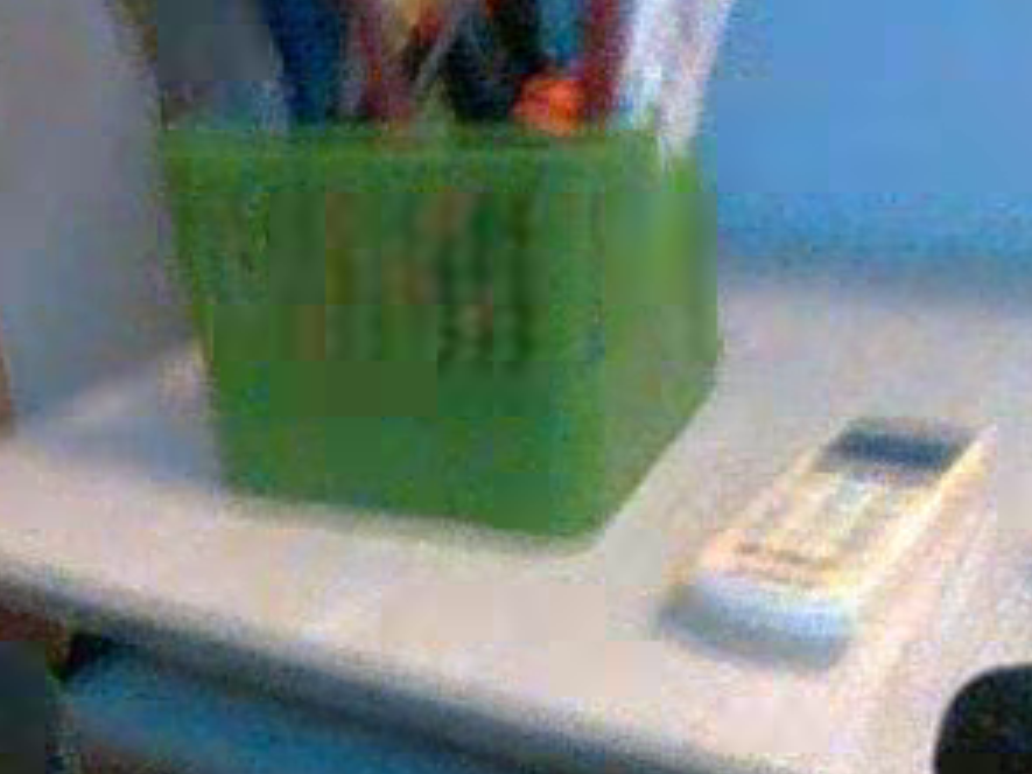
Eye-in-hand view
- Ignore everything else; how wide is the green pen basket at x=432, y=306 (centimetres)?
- approximately 11.8 cm
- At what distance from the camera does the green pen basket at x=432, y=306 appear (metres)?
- approximately 0.418 m
